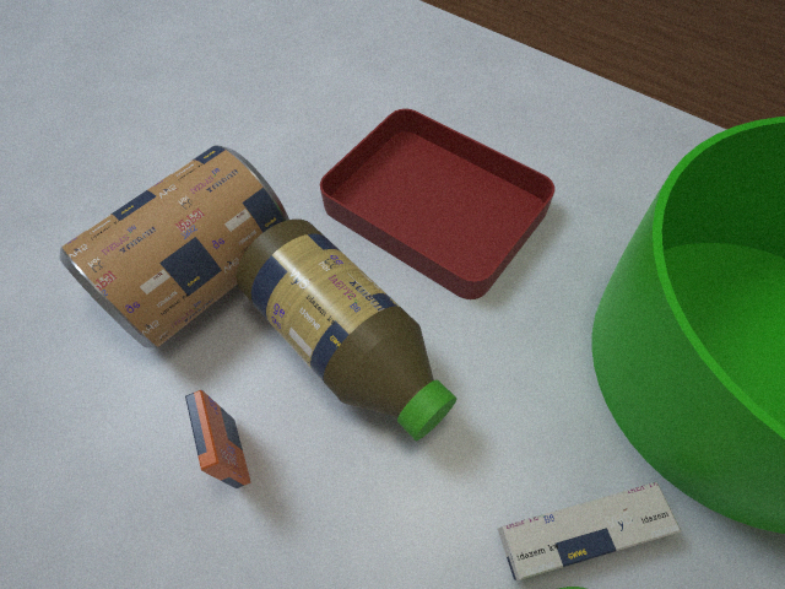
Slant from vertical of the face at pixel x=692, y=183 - 2 deg
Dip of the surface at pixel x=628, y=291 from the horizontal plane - 88 deg
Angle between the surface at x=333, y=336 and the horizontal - 29 deg
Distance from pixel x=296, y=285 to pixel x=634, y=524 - 8.0 inches
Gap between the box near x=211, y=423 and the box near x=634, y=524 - 5.2 inches
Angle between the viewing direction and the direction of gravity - 30 deg
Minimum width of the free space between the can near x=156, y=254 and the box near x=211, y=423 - 2.0 inches
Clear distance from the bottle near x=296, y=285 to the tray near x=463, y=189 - 1.2 inches
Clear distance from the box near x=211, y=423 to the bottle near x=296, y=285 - 1.9 inches
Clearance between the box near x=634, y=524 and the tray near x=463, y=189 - 5.1 inches
